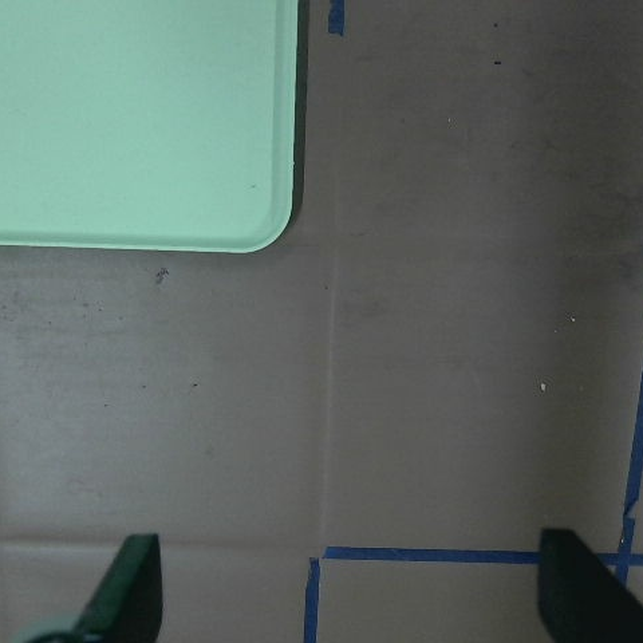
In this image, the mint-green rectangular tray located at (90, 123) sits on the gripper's left.
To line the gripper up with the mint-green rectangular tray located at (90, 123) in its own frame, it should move 6.0 in left and 6.3 in up.
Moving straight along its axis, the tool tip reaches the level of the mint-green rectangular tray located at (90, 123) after 10.9 in.
